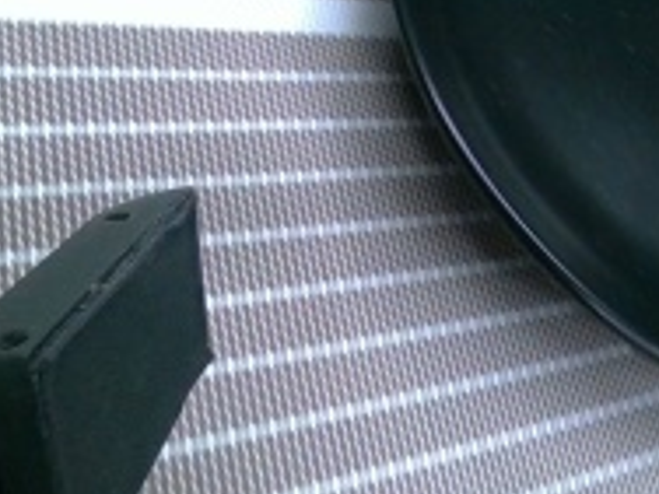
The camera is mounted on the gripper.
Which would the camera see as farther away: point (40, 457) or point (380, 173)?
Point (380, 173)
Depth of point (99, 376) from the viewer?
0.077 m
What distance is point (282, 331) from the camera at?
0.157 m
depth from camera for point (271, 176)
0.167 m
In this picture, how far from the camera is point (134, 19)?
0.169 m
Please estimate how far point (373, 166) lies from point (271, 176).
0.025 m
